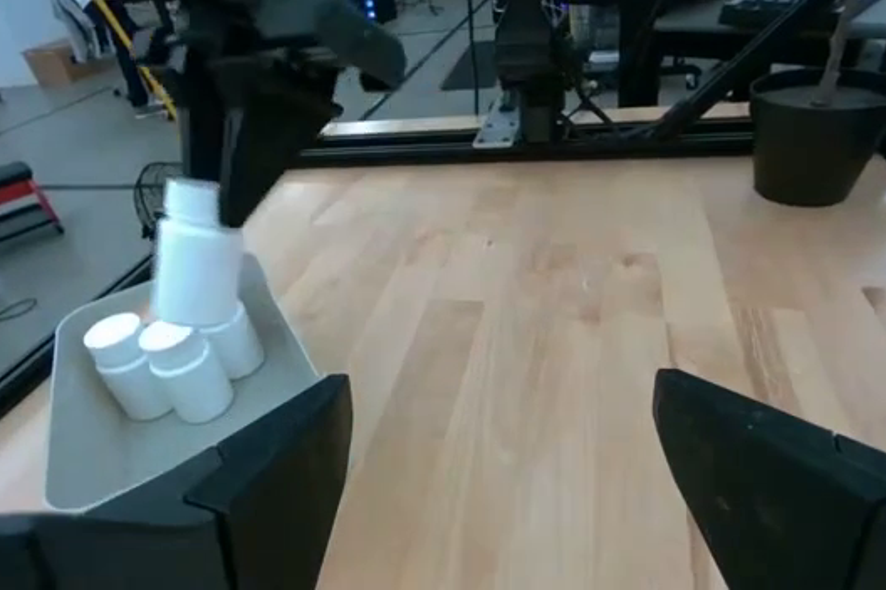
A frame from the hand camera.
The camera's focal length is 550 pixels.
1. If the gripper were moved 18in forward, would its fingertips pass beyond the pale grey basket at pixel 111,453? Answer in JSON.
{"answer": true}
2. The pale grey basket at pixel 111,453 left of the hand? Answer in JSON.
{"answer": true}
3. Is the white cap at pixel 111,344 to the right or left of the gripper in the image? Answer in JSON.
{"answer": "left"}
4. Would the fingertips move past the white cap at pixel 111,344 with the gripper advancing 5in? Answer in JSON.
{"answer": false}
